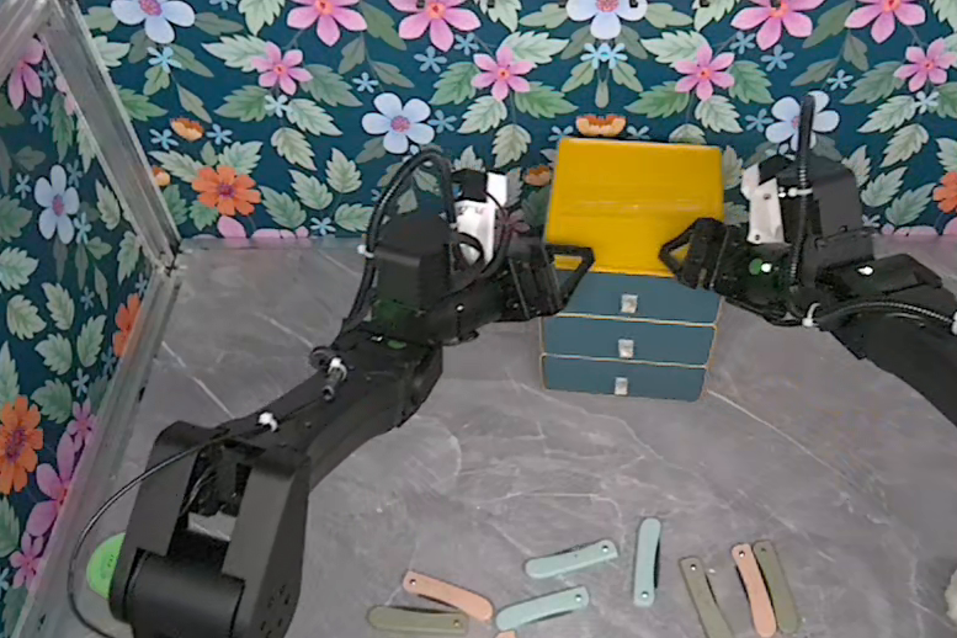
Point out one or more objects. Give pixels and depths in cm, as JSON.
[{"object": "pink knife", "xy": [434, 588], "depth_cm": 91.3}, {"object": "mint knife", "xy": [605, 551], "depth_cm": 93.8}]
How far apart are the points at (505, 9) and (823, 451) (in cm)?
61.2
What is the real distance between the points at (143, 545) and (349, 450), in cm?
14.8
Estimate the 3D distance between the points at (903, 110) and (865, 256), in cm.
44.8
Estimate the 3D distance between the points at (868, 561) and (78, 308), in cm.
94.3
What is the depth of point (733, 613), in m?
0.901
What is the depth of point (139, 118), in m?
1.107
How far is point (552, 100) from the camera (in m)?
1.094
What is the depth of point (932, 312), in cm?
62.7
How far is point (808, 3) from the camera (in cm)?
99.8
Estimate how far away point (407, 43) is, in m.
1.035
